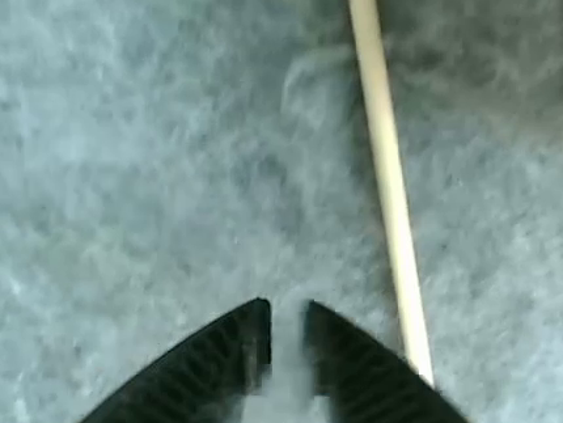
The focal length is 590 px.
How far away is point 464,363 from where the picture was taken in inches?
5.96

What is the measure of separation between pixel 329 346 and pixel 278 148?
49mm

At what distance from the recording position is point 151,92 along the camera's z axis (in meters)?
0.135

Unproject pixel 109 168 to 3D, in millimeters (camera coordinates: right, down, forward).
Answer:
(-40, -10, 138)

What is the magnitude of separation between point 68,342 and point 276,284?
0.172 feet

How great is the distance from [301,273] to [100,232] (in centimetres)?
4.9

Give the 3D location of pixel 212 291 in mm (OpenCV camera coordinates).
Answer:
(-17, 20, 146)

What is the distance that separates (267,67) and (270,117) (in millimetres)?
11

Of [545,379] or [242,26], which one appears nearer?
[242,26]

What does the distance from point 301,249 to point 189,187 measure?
31 mm

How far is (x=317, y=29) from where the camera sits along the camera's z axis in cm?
13.3

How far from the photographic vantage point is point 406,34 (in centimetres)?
13.4

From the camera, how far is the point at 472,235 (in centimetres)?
14.5

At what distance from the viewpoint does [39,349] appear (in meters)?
0.147

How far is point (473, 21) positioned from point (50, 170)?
4.06 inches

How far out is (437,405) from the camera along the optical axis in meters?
0.095

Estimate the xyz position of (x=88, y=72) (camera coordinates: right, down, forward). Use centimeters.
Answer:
(-4.3, -3.1, 13.4)

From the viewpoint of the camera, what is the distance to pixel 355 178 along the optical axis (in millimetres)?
141

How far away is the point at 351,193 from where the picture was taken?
141 mm
